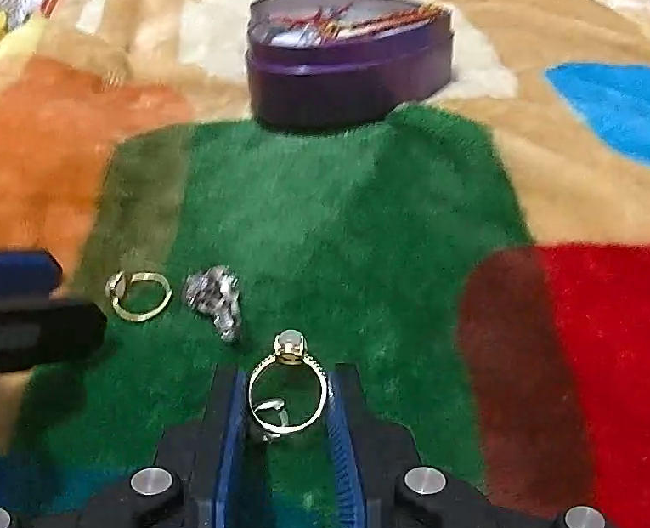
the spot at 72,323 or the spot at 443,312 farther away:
the spot at 443,312
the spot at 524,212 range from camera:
16.5 cm
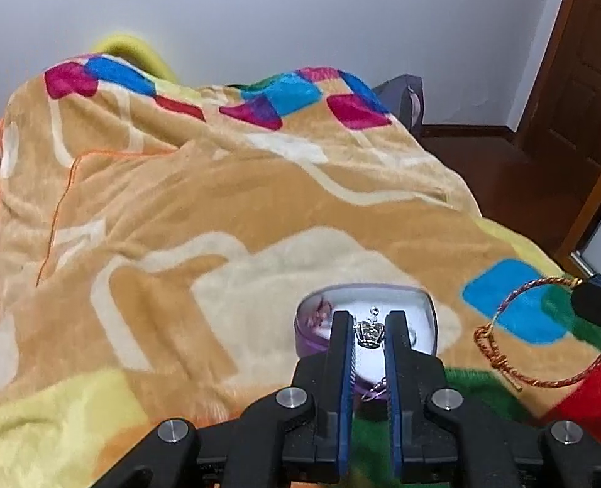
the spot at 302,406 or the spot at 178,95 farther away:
the spot at 178,95
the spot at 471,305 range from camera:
30.2 cm
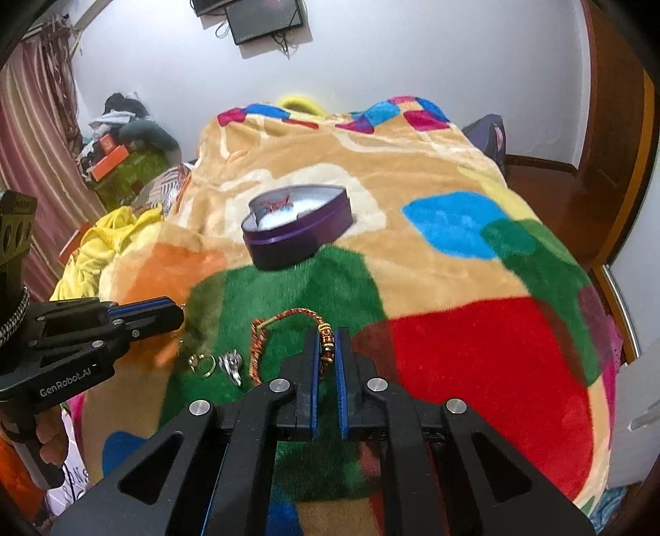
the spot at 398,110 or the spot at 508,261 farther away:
the spot at 398,110
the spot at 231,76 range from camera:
110.6 cm
